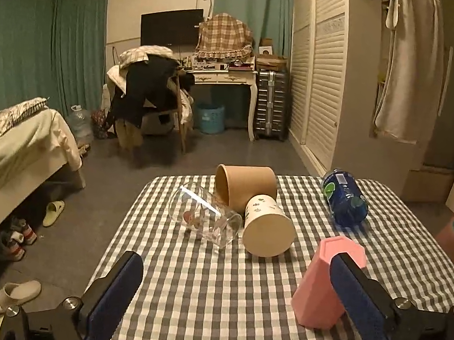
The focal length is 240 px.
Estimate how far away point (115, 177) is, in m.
1.603
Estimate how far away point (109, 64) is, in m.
2.395
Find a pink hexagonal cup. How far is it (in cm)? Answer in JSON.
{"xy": [321, 282], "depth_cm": 19.8}
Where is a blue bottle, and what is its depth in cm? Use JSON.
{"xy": [346, 199], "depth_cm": 35.8}
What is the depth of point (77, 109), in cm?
206.8
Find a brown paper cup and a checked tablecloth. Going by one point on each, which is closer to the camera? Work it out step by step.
Brown paper cup: at (244, 184), depth ≈ 37.6 cm
Checked tablecloth: at (225, 293), depth ≈ 26.9 cm
Comparison: 26.9 < 37.6
Answer: checked tablecloth
